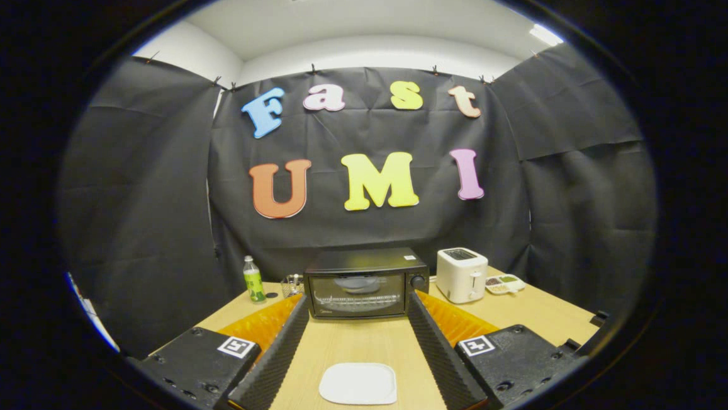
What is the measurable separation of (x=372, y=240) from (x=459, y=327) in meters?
0.838

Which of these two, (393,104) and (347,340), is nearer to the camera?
(347,340)

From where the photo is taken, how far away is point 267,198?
0.919 meters

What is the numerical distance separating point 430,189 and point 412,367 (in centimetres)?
85.7

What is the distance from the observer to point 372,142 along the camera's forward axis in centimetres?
100.9

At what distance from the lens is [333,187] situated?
95.9 cm

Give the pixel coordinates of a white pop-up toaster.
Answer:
[461, 274]

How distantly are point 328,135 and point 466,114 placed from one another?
2.702 feet

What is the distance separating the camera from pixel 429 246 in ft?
3.019

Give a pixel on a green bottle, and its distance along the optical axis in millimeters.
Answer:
(254,279), 600 millimeters

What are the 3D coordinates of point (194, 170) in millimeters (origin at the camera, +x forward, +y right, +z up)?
(753, -836, 223)

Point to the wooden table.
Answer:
(536,313)

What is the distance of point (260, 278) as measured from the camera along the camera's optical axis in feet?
2.051

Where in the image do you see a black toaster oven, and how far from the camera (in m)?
(363, 282), 0.466 m

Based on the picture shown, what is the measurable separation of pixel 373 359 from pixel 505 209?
105.8cm

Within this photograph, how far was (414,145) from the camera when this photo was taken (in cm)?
101.5

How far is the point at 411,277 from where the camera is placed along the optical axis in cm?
49.5

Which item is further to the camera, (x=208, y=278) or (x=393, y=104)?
(x=393, y=104)

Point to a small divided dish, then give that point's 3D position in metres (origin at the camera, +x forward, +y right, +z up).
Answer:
(504, 283), at (0.566, 0.519, -0.313)

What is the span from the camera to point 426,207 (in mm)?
951

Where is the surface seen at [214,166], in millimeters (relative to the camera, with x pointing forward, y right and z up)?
(868, -786, 255)

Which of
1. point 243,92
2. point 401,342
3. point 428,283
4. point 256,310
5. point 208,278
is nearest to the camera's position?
point 401,342

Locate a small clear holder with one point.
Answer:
(292,286)
